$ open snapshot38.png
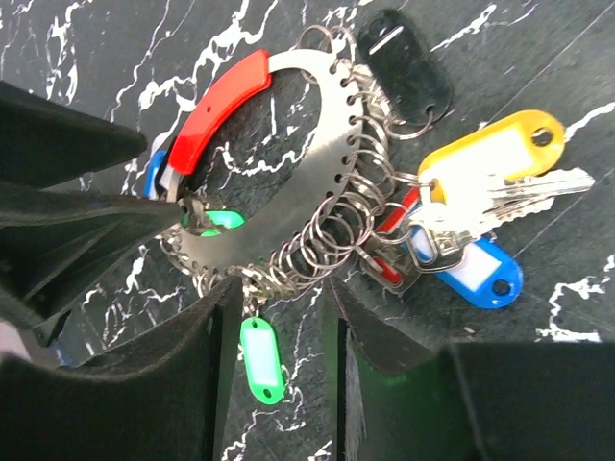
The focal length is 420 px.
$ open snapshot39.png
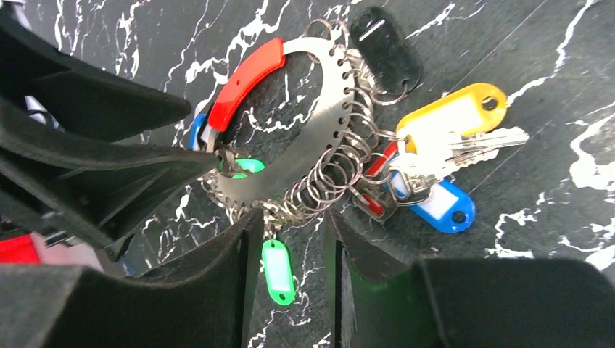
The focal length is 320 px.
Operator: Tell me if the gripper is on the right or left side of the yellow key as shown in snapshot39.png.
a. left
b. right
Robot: a
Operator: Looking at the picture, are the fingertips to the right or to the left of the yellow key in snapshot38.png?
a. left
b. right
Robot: a
